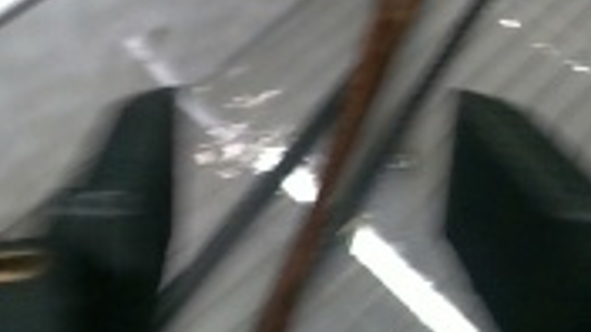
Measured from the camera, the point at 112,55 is 22.4 cm away.
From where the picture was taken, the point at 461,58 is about 25.6 cm away.
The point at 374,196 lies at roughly 23.3 cm from the camera.
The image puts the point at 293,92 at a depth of 25.5 cm.
